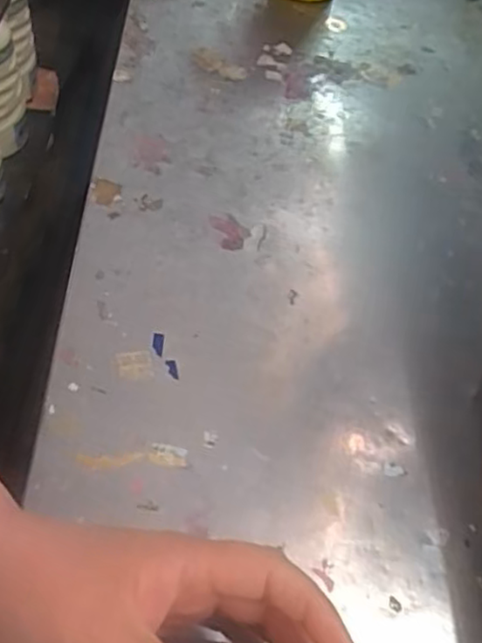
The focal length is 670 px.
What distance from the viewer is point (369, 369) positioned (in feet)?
1.62

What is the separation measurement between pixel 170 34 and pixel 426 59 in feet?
0.96

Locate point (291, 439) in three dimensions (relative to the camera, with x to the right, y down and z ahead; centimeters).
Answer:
(3.1, 7.4, 44.6)

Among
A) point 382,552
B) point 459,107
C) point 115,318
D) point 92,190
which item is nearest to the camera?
point 382,552

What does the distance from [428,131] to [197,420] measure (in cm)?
41.6

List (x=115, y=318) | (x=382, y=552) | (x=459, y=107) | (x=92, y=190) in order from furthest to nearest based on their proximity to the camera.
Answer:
(x=459, y=107) → (x=92, y=190) → (x=115, y=318) → (x=382, y=552)

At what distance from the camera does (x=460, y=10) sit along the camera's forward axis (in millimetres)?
834

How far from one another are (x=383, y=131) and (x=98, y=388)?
0.41 metres

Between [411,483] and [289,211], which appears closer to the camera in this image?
[411,483]

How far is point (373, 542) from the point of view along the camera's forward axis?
1.376ft

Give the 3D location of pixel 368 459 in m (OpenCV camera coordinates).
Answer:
(0.080, 0.087, 0.451)

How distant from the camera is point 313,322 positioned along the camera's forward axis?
0.51 m

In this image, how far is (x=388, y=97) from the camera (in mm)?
709

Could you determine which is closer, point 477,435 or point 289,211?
point 477,435

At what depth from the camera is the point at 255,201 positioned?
0.58 metres

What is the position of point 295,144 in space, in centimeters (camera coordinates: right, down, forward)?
(5.1, -16.9, 63.1)

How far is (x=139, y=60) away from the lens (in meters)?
0.65

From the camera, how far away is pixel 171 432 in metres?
0.43

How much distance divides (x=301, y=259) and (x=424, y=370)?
0.12m

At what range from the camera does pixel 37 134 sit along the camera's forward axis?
95.3 centimetres

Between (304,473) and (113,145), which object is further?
(113,145)

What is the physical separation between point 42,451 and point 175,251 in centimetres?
18.8
